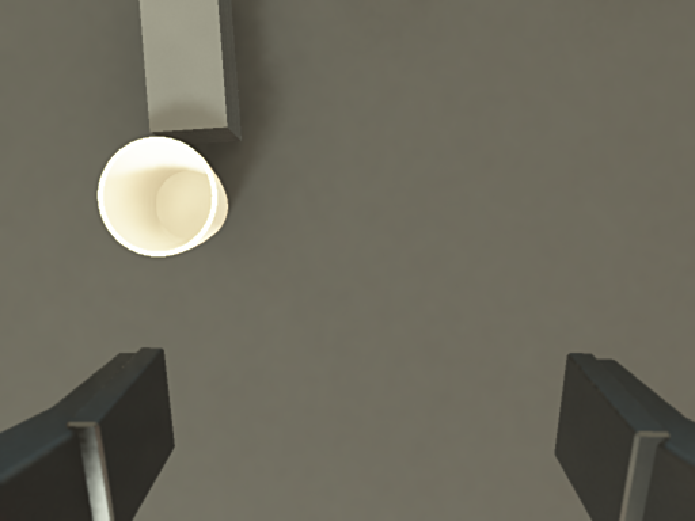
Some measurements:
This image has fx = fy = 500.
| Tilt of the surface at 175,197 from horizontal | 0 degrees |
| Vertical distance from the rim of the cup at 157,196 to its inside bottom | 0.042 m |
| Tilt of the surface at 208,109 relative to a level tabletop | 0 degrees |
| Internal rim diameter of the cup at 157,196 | 0.045 m |
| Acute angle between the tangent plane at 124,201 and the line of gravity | 7 degrees |
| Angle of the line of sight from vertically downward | 2 degrees |
